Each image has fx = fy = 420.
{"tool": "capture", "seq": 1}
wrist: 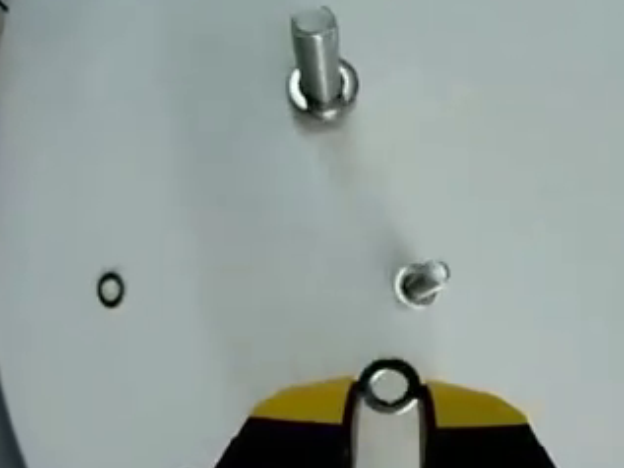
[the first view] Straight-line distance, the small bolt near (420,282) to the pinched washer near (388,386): 7.2 centimeters.
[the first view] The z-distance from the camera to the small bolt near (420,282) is 18.8 centimeters.
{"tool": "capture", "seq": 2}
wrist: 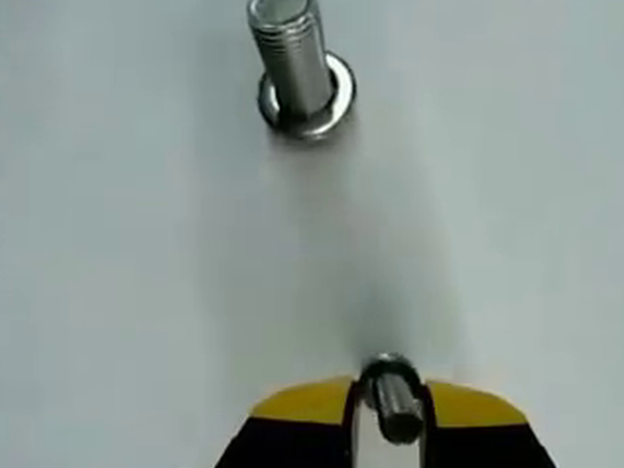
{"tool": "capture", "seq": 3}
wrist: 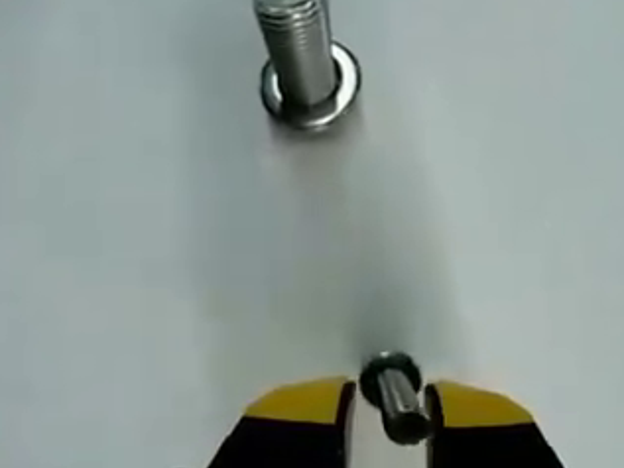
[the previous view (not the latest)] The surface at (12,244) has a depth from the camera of 17.1 centimeters.
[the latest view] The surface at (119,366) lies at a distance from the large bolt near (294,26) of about 13.8 centimeters.
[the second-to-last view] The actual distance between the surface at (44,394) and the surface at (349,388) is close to 15.2 centimeters.
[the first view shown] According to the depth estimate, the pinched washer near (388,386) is 12.6 centimeters from the camera.
